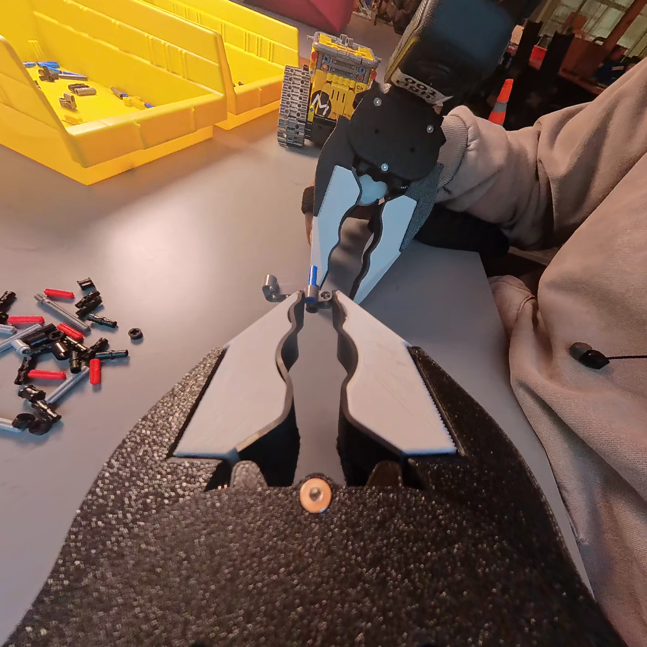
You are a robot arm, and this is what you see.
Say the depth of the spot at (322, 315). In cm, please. The spot at (322, 315) sits about 23.1 centimeters away.
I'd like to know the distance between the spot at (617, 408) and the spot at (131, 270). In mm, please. Somewhere around 350 millimeters.
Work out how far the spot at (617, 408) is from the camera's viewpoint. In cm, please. About 16.8 centimeters from the camera.
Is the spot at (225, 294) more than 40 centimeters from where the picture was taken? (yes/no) No.
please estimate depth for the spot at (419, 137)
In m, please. It's about 0.203 meters away.
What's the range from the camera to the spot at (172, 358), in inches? 7.1 inches or so.
